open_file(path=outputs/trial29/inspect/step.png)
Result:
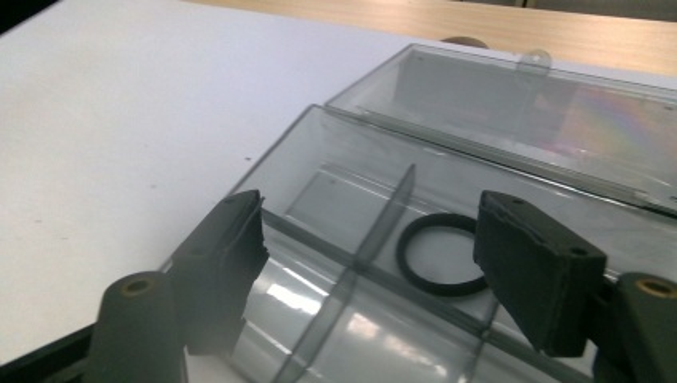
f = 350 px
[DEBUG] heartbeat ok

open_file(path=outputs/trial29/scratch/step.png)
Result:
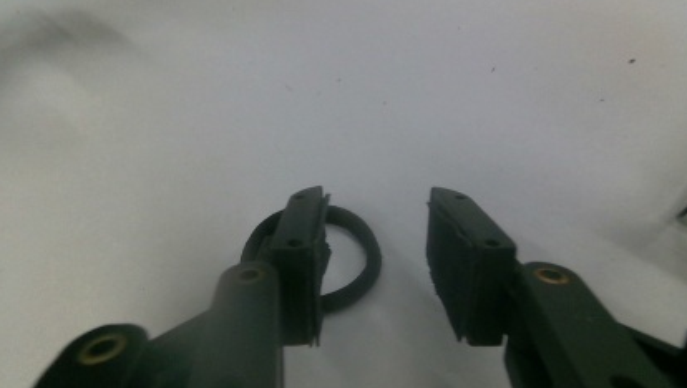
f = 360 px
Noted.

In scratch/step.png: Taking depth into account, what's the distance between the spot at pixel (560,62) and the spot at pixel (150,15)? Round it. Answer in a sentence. I get 29 cm.
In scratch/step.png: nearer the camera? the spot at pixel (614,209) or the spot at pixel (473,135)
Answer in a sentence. It's the spot at pixel (614,209).
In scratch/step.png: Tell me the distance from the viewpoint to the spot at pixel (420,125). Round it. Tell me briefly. Around 17 cm.
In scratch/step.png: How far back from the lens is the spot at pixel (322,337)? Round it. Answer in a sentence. It's 11 cm away.
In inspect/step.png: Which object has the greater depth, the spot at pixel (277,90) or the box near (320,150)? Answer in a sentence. The farther one is the spot at pixel (277,90).
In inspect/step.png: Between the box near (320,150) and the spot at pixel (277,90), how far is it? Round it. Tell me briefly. Approximately 9 cm.
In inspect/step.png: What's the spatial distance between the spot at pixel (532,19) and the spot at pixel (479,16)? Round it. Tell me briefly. Around 5 cm, point to point.
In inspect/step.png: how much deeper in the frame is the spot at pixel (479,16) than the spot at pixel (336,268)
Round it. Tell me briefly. 15 cm.
